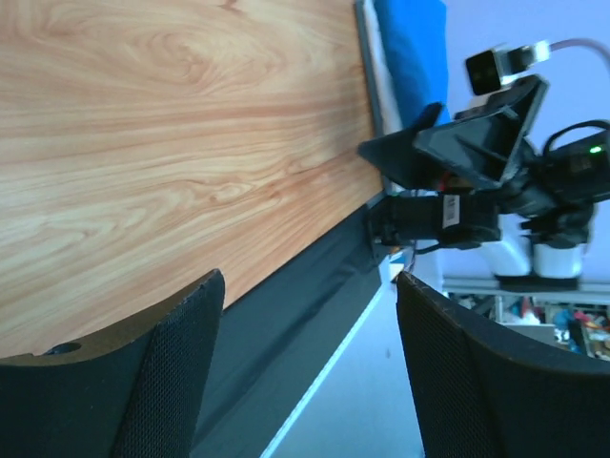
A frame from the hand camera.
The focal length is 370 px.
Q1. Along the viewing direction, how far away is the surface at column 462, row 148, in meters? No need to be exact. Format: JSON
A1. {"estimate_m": 0.30}

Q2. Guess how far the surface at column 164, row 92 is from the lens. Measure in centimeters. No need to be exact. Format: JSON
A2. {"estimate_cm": 22}

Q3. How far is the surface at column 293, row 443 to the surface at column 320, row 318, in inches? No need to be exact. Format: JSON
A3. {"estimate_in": 4}

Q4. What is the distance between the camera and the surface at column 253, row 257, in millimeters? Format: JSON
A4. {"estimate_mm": 283}

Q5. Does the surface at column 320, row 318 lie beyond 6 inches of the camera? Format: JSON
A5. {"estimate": true}

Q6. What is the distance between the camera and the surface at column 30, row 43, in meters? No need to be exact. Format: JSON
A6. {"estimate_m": 0.16}

